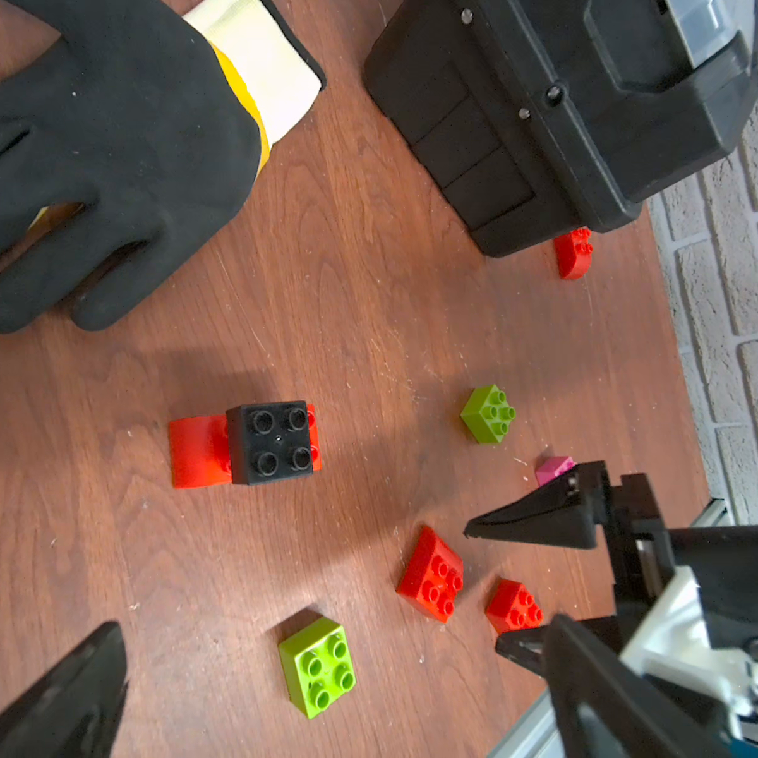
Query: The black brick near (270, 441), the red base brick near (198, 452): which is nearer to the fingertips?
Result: black brick
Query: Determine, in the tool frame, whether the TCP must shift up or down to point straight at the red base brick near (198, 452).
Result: down
